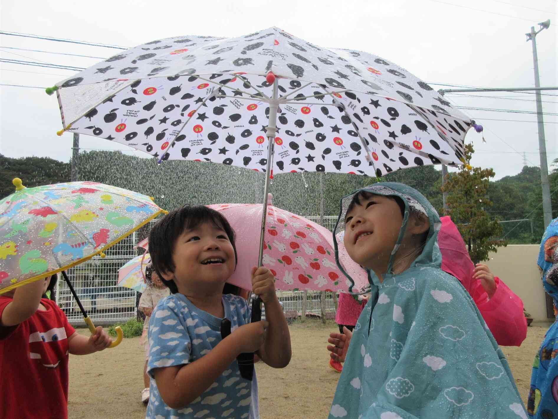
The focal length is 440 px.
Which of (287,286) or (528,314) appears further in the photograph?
(528,314)

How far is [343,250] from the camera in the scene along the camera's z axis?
9.25 ft

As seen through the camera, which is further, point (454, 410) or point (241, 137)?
point (241, 137)

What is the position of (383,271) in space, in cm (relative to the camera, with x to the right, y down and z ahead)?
(39, 23, 162)

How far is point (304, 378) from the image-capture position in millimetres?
5953

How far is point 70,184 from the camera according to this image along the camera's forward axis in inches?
91.3

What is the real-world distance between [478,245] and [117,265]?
8.43 m

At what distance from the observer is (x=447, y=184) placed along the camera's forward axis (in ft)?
34.3

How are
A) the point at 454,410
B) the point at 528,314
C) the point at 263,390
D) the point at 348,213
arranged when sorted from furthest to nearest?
the point at 528,314, the point at 263,390, the point at 348,213, the point at 454,410

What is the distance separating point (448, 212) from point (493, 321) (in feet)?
28.5

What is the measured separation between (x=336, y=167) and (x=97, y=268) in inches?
328

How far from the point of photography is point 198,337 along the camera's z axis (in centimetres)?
166

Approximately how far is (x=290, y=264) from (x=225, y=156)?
32.9 inches

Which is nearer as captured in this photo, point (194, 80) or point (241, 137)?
point (194, 80)

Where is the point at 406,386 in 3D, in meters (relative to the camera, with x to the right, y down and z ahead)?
(0.36, 0.50, 1.24)

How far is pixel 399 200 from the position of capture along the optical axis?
163 centimetres

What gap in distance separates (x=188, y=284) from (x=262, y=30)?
1.15m

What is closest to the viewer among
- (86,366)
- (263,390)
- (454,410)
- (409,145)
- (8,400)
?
(454,410)

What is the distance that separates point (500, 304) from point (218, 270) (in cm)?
148

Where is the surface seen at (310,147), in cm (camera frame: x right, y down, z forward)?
(21, -41, 291)

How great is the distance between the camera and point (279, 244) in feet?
8.72

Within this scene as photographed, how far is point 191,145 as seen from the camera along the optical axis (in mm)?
2844

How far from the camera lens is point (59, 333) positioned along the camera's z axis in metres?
2.38
